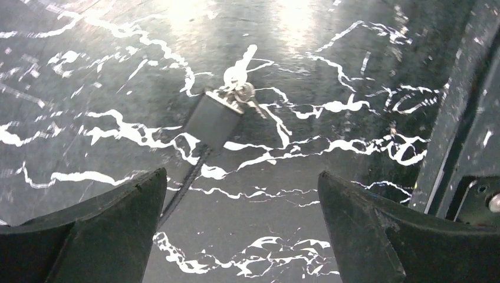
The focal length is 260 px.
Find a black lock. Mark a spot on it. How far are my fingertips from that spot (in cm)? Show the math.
Where the fingertips would meet: at (241, 174), depth ≈ 14.9 cm
Black lock: at (216, 114), depth ≈ 19.4 cm
Ahead = object depth − fingertip depth = 19.4 − 14.9 = 4.5 cm
Right of the fingertips ≈ -2.0 cm
Down from the fingertips ≈ -4.0 cm
Distance = √(ahead² + right² + down²) = √(4.5² + (-2.0)² + (-4.0)²) = 6.3 cm
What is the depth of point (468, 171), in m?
0.236
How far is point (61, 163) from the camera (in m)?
0.199
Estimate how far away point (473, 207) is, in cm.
24.7
